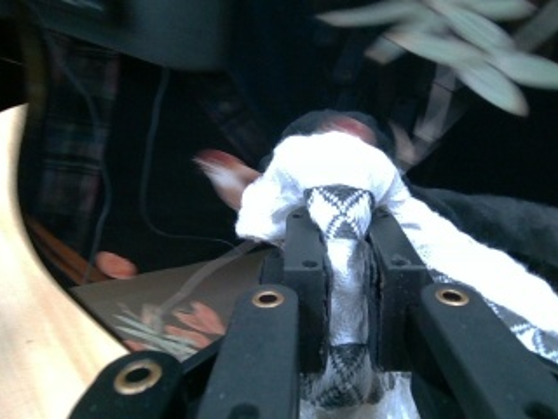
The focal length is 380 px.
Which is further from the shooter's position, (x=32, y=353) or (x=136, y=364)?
(x=32, y=353)

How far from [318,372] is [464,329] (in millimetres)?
32

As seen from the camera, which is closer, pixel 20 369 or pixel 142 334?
pixel 142 334

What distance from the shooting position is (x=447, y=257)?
9.0cm

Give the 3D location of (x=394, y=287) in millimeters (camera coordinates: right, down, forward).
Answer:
(23, 15, 73)

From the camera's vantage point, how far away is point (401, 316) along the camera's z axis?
74mm

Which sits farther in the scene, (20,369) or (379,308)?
(20,369)

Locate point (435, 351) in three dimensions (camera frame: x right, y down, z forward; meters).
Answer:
(0.026, 0.023, 0.060)

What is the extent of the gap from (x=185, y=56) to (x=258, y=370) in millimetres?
65

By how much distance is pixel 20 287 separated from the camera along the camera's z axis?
0.28 meters

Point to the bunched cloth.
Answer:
(333, 175)

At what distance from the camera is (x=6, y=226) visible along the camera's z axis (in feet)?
1.05

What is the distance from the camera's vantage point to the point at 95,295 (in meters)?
0.17

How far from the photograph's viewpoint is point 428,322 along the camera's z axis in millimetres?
63

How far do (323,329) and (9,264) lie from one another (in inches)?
11.95

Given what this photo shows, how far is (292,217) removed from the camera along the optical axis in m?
0.10

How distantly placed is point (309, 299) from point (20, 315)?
0.886 feet

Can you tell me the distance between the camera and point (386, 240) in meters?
0.08
